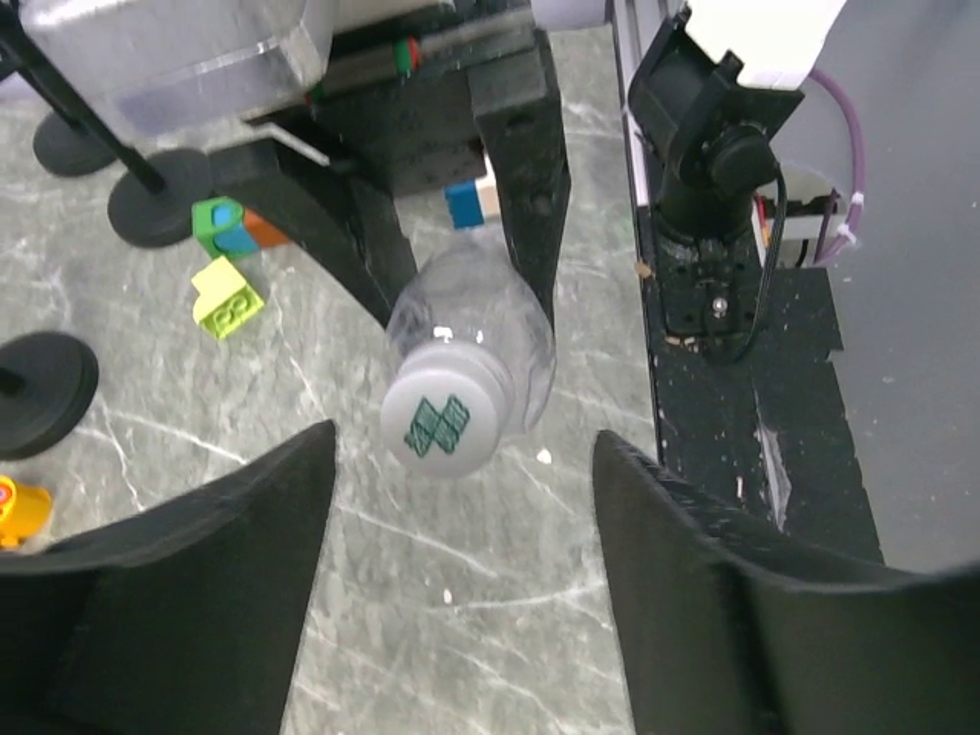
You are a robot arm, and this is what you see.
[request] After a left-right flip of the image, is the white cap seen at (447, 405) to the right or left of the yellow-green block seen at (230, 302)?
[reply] Left.
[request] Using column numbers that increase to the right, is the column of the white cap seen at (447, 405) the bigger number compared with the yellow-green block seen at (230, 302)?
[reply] Yes.
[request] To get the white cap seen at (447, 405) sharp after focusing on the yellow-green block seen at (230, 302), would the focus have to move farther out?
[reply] No.
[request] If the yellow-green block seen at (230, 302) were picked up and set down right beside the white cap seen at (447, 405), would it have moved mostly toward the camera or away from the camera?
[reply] Toward the camera.
